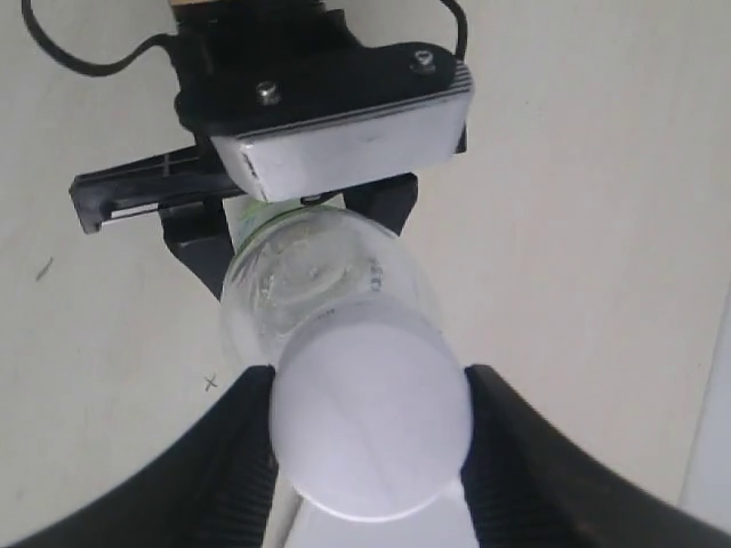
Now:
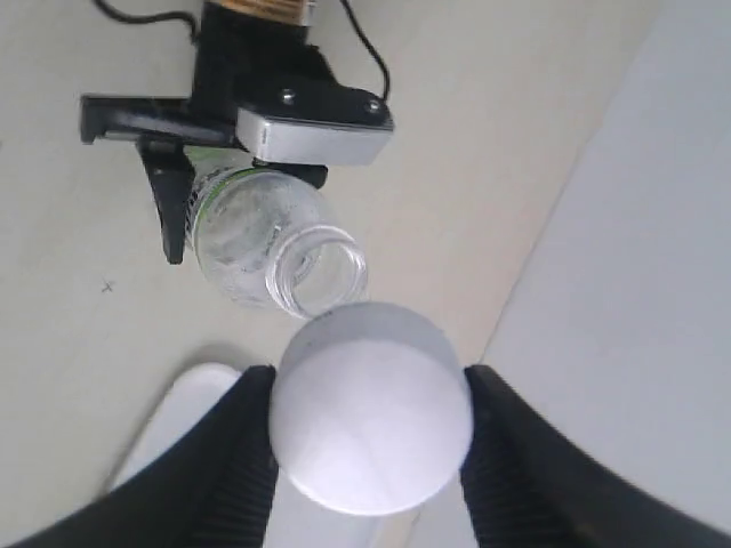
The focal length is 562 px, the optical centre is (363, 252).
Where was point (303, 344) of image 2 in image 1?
moved
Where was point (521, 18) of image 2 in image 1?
out of view
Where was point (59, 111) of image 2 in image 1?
hidden
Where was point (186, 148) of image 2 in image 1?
[225, 203]
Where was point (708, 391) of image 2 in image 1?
out of view
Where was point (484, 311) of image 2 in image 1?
[712, 277]
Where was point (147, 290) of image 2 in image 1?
hidden
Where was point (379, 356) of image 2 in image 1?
moved
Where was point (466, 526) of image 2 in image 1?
on the gripper
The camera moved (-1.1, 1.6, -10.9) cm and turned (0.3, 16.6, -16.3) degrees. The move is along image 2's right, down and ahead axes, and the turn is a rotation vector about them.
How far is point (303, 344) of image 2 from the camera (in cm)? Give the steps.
Match in image 1: it moved, so can't triangulate
Depth ≈ 10.5 cm
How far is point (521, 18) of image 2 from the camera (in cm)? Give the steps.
Match in image 1: out of view, so can't triangulate
Depth ≈ 58.6 cm
